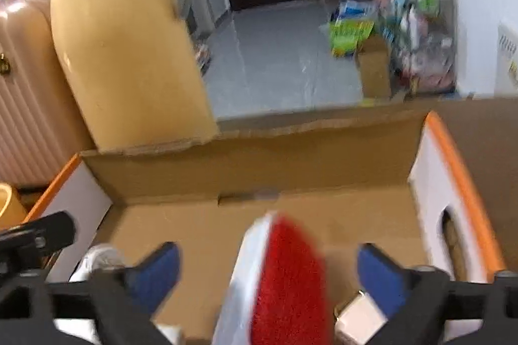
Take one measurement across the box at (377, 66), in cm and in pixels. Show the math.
Actual size ~ 17.0 cm
Edges: (357, 67), (389, 66)
Size in the image = sqrt((389 - 357)**2 + (67 - 66)**2) = 32 px
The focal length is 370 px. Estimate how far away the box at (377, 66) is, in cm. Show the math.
Distance from the camera = focal length * actual size / size in the image = 370 * 17.0 / 32 = 196.6 cm
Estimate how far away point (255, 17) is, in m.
4.130
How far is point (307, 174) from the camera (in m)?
0.320
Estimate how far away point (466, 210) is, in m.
0.194
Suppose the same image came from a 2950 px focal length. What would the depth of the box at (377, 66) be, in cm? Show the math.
Distance from the camera = focal length * actual size / size in the image = 2950 * 17.0 / 32 = 1567.2 cm
